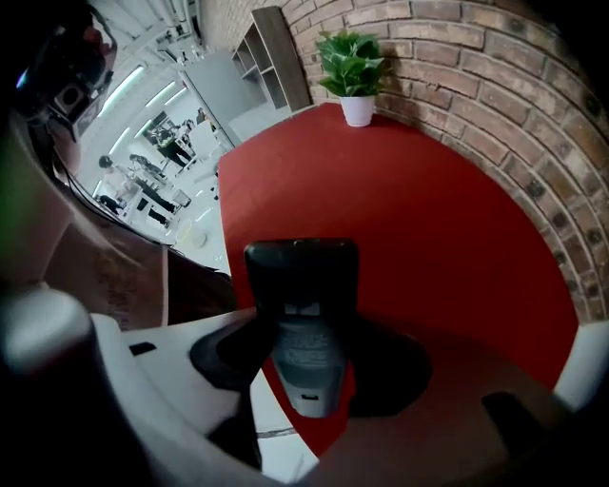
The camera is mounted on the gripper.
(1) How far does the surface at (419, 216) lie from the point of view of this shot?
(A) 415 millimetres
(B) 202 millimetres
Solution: B
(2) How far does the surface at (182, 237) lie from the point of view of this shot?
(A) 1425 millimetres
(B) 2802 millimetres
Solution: A
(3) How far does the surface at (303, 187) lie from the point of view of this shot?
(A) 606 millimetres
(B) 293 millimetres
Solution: B
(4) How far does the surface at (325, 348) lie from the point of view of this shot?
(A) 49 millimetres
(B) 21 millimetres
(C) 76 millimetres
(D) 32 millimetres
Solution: C
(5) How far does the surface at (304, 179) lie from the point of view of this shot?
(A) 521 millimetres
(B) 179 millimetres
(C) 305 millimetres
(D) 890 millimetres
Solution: C
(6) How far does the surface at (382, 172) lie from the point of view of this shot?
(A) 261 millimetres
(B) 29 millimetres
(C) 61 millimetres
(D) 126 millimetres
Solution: A
